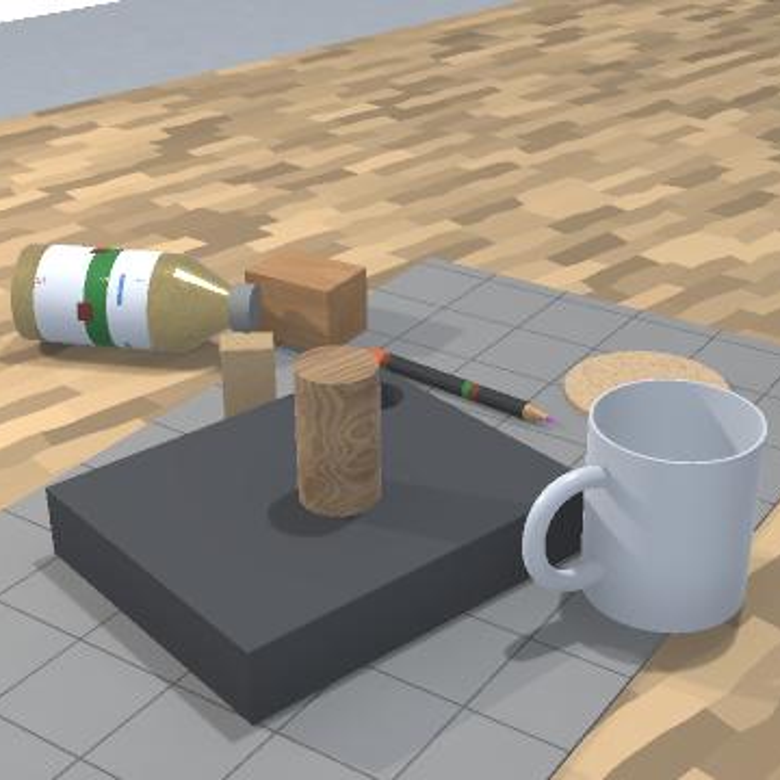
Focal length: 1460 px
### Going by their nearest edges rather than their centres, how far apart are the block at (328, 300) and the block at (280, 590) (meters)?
0.091

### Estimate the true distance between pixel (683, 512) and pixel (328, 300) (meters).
0.334

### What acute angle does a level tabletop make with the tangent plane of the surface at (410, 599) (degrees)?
90

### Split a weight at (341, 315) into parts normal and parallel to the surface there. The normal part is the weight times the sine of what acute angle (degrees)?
0

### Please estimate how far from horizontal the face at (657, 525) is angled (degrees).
90

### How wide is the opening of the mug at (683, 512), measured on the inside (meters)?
0.076

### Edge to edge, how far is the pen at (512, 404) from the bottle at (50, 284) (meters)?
0.071

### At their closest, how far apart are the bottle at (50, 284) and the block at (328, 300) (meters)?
0.007

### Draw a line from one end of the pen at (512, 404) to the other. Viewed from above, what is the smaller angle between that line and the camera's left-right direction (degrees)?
39

